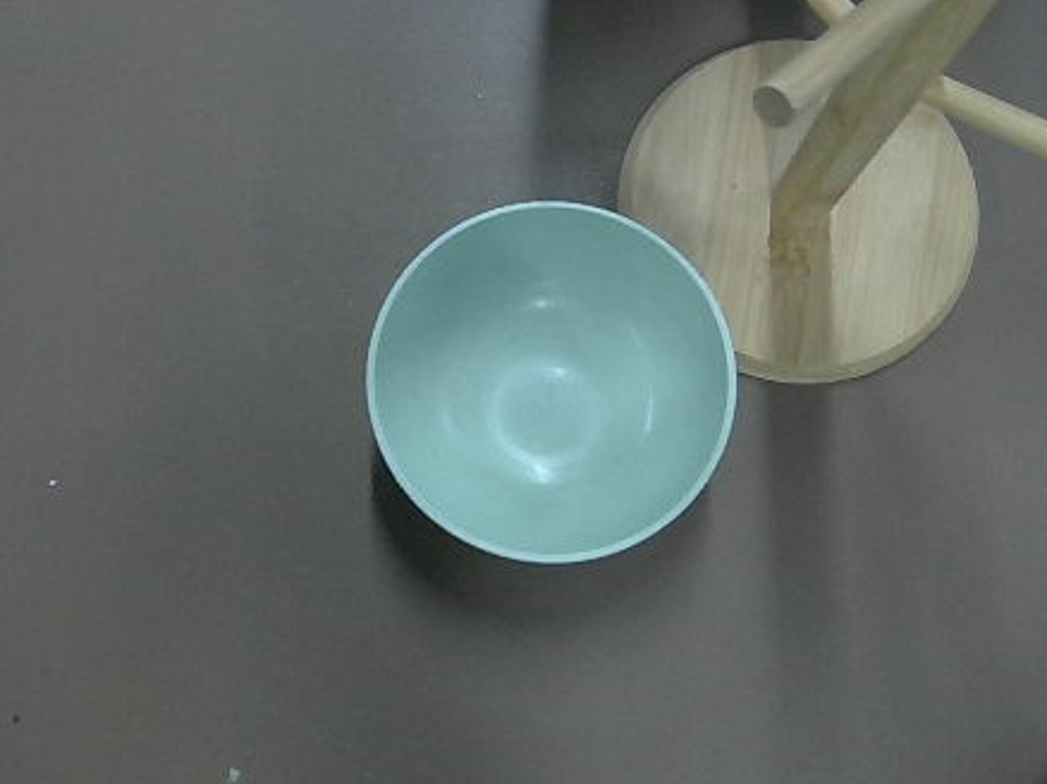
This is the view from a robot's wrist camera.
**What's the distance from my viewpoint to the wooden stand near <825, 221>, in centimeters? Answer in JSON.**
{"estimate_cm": 46.4}

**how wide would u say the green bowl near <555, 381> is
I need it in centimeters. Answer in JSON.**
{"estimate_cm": 13.5}

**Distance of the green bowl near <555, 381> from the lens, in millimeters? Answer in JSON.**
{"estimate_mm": 456}

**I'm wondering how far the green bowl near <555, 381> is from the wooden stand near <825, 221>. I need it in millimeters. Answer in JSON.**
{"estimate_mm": 132}

